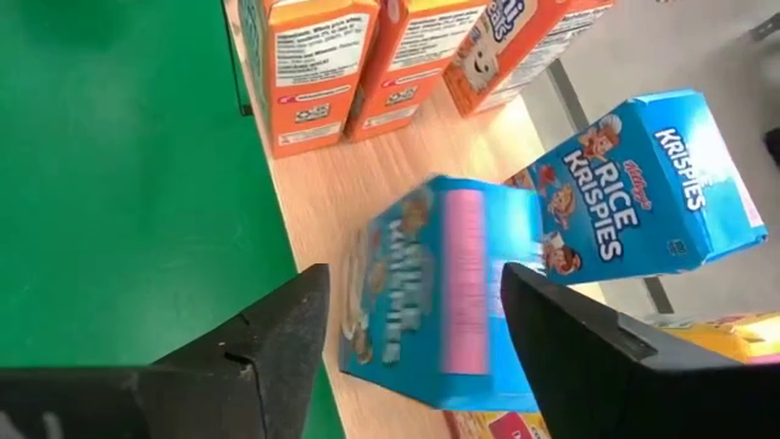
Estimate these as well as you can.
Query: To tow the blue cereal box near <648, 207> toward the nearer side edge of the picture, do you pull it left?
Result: No
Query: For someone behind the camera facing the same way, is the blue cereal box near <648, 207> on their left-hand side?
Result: No
